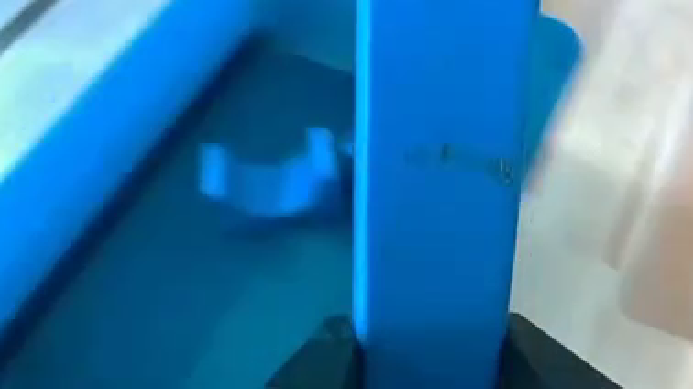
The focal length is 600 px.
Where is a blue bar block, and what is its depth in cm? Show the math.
Position in the image: (444, 184)
Edges: (355, 201), (518, 207)
Span in the image = sqrt((518 - 355)^2 + (207 - 201)^2) = 163 px
True span ≈ 2.4 cm
Depth = focal length * true span / span in the image = 600 * 2.4 / 163 = 8.8 cm
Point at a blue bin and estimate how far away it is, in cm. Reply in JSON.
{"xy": [55, 292], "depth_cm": 27.0}
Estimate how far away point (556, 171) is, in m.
0.304
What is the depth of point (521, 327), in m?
0.097
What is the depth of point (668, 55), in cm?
34.3
